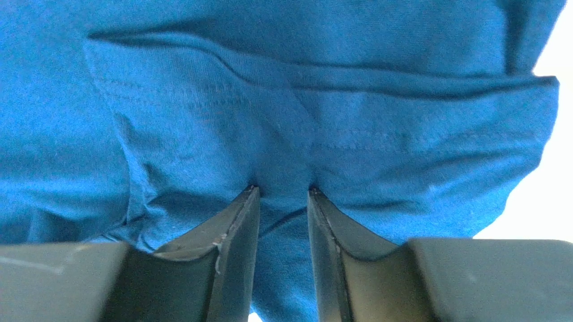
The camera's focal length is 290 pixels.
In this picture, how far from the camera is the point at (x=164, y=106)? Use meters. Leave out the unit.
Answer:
0.126
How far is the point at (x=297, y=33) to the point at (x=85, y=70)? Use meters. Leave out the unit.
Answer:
0.090
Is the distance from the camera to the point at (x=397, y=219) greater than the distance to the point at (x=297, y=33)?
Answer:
yep
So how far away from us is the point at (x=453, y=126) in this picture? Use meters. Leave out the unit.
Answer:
0.130
